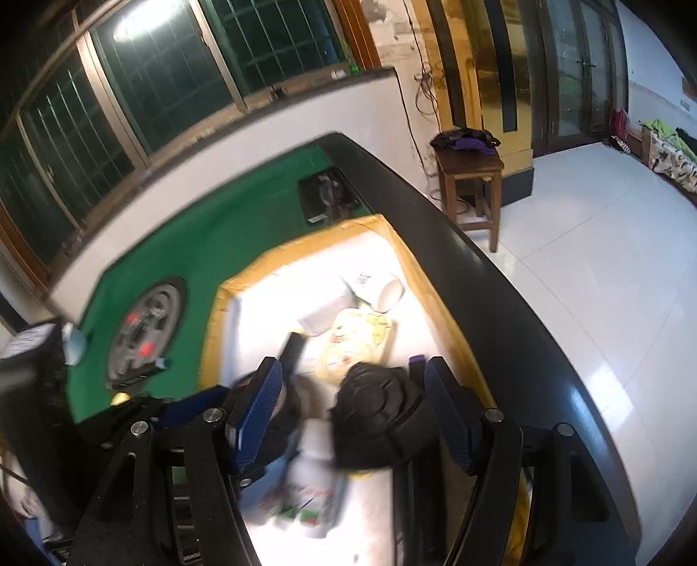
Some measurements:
Prompt: Are the camera and the spot located at (356, 344) more than 9 centimeters apart? Reply YES or NO.
Response: YES

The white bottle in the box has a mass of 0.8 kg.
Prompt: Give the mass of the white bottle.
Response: 0.8 kg

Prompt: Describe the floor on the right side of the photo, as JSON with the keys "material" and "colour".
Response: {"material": "shiny tiles", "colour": "white"}

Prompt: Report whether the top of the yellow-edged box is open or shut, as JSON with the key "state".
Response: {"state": "open"}

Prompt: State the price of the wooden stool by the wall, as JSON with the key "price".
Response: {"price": "can't tell from the photo"}

